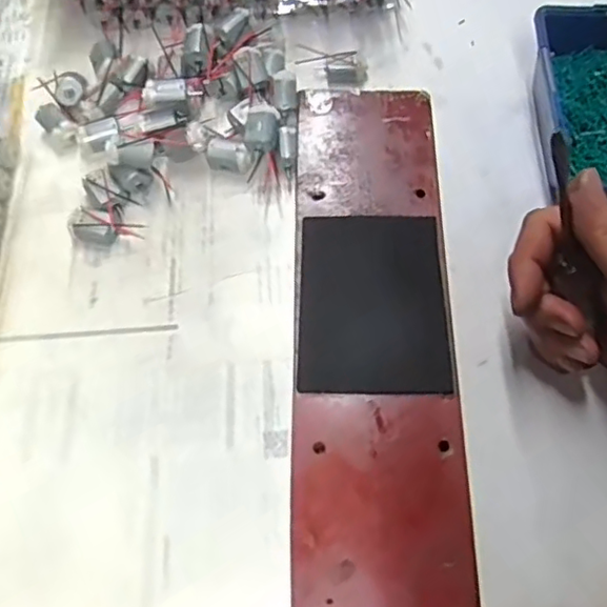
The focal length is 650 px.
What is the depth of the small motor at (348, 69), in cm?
44.7
